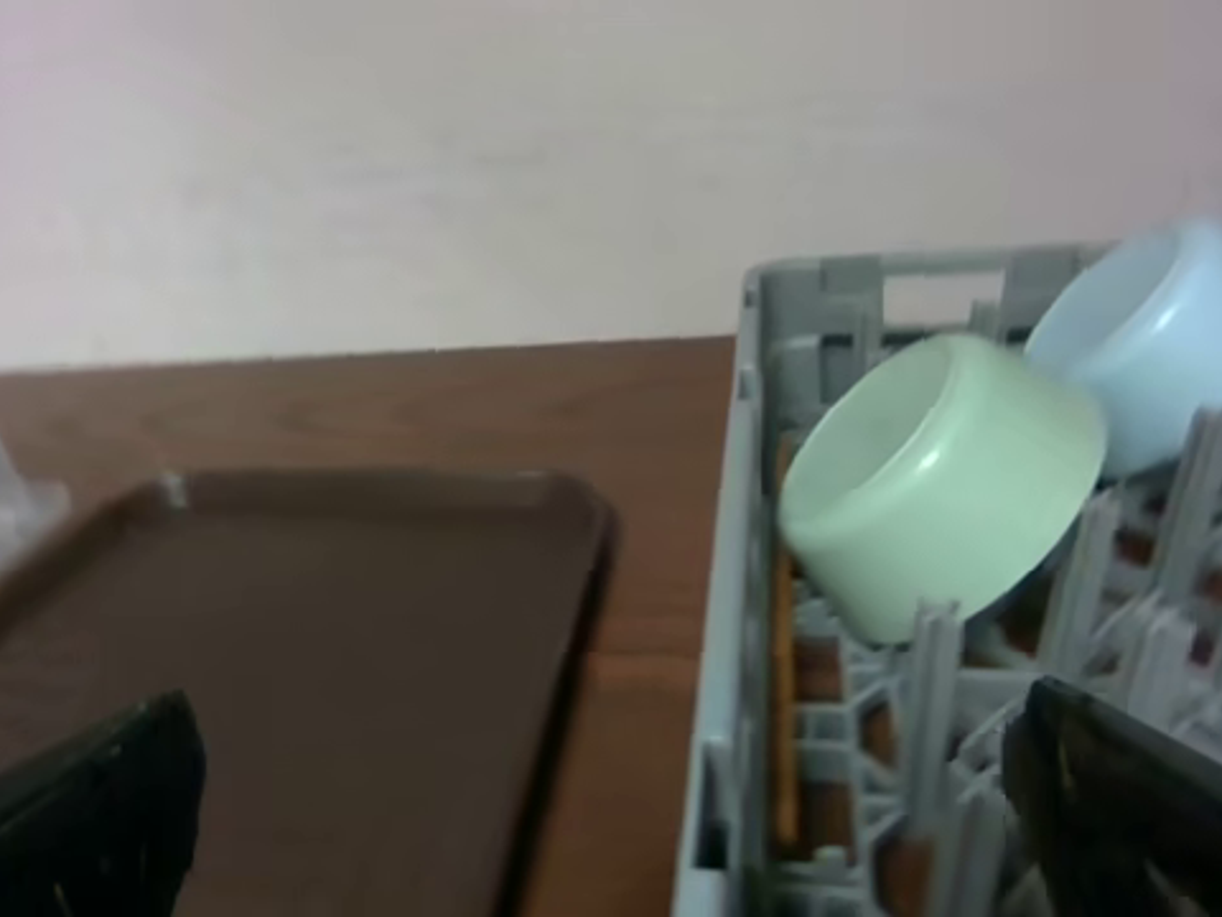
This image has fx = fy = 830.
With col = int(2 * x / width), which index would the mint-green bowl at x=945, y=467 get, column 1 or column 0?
column 1
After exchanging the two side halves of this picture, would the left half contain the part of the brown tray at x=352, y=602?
no
